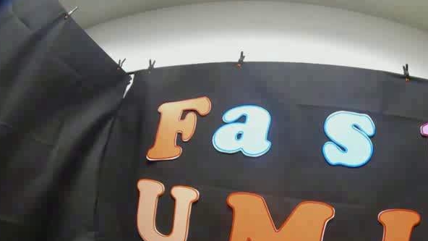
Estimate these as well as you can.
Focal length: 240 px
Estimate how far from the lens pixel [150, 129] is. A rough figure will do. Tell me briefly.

Around 1.2 meters.

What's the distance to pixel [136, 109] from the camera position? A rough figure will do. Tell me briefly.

Approximately 1.4 meters.

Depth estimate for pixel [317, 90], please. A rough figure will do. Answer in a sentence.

Pixel [317, 90] sits about 1.0 meters away.

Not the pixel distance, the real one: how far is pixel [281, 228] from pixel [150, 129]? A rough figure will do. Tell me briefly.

About 0.8 meters.

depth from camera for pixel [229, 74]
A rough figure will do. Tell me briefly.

Maybe 1.2 meters.

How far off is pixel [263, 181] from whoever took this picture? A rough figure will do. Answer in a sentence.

It's 0.8 meters away.

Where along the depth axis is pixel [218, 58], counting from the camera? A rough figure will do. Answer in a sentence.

It's roughly 1.7 meters from the lens.

